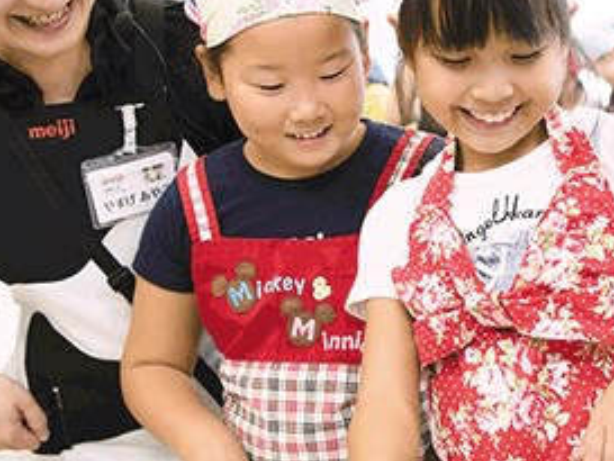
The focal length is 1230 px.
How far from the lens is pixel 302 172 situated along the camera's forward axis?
130cm

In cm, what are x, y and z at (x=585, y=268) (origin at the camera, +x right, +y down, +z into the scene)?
(24, 3, 107)

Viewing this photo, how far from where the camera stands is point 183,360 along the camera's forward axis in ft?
4.50

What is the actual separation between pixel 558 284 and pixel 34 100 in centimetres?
71

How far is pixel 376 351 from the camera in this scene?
1152mm

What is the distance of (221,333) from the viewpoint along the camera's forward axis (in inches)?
51.6

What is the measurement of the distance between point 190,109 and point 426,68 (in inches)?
17.6

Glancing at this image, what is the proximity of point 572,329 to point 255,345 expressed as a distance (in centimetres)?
37

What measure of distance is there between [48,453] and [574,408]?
0.72 m

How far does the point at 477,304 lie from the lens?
1088 millimetres

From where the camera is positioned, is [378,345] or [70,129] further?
[70,129]

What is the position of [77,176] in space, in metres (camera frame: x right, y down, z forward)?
(-0.26, -0.06, 1.47)

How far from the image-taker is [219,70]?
1322mm

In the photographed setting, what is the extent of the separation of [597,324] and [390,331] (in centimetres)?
20

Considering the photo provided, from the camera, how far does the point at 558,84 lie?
111 centimetres

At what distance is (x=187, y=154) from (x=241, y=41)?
27 centimetres

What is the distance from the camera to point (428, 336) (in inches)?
44.1

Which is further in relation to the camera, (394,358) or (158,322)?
(158,322)

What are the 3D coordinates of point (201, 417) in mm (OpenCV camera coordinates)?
(-107, 192, 1296)

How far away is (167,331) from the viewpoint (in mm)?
1352

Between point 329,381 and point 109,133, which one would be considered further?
point 109,133
